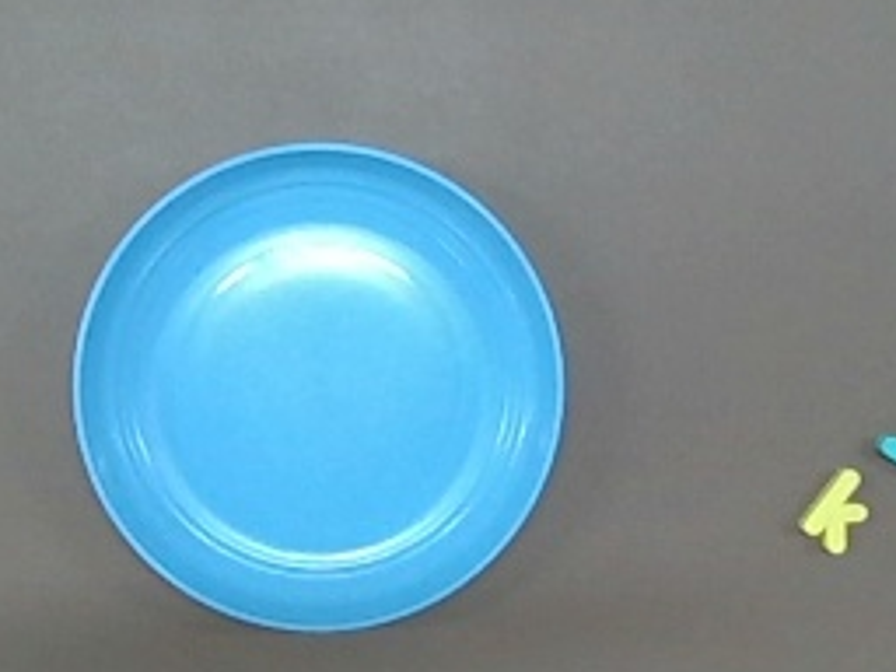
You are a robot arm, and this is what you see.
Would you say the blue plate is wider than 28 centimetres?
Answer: No.
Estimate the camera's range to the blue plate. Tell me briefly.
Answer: From the lens, the blue plate is about 56.7 centimetres away.
